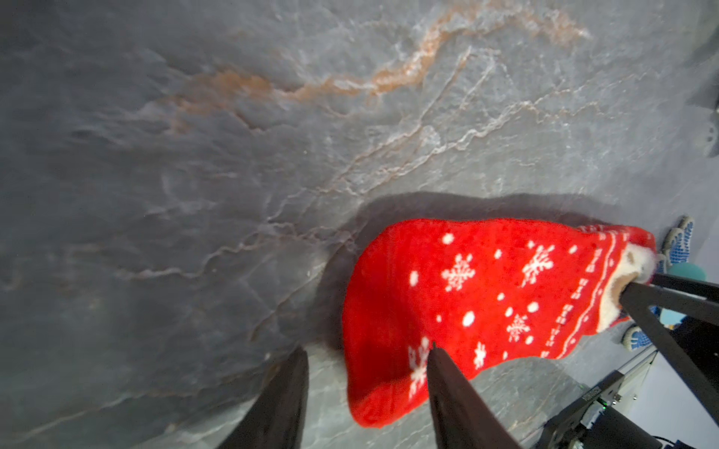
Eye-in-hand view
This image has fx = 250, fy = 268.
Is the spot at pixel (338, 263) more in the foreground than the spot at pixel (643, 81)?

Yes

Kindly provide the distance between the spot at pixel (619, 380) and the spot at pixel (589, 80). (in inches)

~17.0 inches

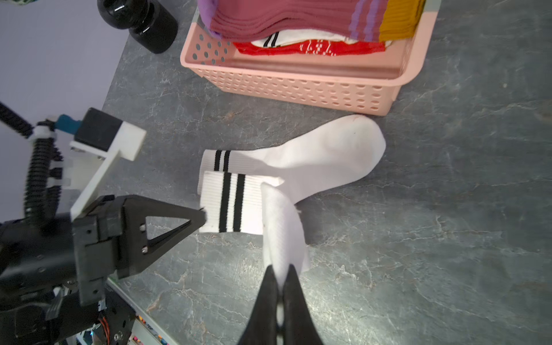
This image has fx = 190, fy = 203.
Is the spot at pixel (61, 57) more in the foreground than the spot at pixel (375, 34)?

No

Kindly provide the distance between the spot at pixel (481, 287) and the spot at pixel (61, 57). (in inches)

~32.1 inches

